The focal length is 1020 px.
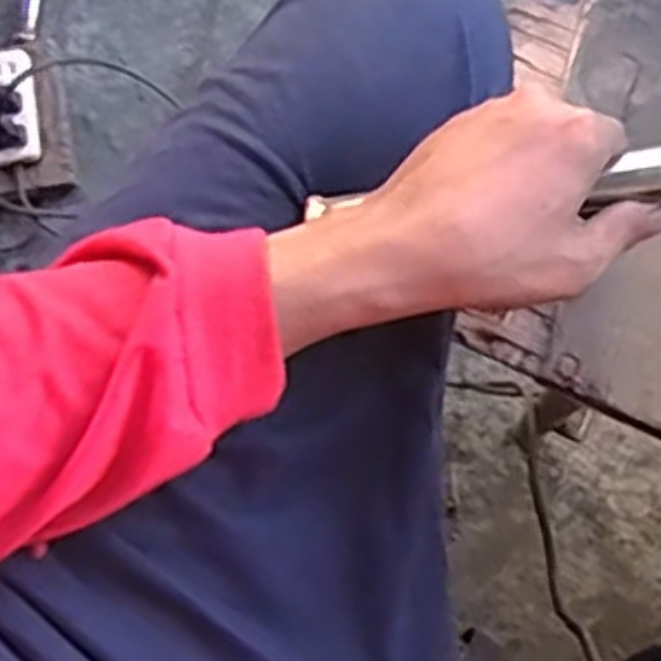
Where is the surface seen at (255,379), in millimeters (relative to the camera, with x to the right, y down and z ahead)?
(-26, 17, 371)

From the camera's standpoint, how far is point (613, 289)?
52.2 centimetres

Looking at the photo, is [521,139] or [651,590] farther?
[651,590]

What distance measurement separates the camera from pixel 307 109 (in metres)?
0.426

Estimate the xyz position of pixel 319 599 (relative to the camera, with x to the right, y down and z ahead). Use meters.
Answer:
(-0.003, 0.109, 0.440)

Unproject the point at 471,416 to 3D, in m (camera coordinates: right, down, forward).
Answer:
(0.126, 0.074, 0.908)

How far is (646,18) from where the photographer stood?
543 mm

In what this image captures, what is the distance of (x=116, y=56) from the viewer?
101.0cm

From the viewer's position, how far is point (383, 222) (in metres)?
0.369

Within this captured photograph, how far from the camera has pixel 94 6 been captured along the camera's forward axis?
1.030 meters

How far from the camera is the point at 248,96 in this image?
43.1 centimetres

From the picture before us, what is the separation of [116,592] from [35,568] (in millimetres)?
31

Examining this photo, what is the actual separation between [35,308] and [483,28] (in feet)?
0.731

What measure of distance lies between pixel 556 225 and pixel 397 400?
12.6 centimetres

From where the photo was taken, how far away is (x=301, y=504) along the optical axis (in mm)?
436

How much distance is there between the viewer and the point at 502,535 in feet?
2.887

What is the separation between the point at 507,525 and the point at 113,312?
591 mm

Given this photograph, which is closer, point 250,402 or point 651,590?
point 250,402

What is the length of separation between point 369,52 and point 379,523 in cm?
20.5

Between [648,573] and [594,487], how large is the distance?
0.081 m
